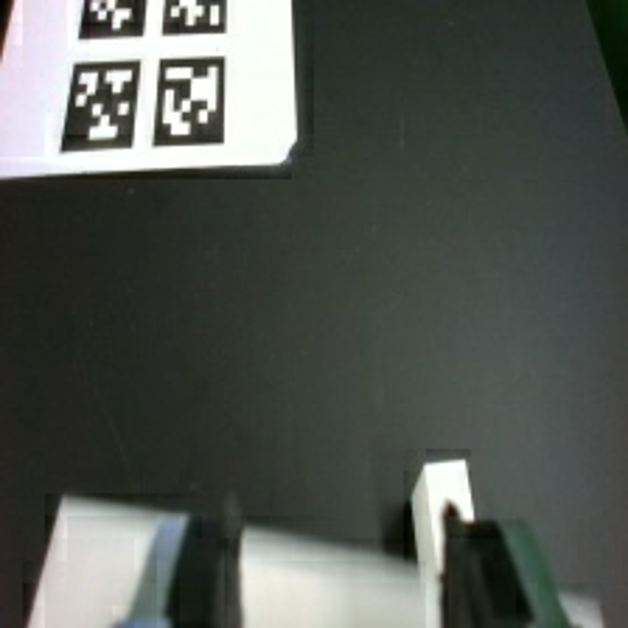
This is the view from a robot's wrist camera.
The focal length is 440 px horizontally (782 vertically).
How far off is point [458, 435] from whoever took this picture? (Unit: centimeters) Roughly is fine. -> 25 cm.
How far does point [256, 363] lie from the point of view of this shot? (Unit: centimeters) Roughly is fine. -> 26 cm.
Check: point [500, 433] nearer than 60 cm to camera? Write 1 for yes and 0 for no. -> 1
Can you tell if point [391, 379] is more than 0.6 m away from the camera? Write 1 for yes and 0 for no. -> 0
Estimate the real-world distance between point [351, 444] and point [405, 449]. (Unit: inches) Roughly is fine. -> 1 in.
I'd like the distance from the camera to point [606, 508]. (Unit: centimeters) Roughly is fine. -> 24 cm.
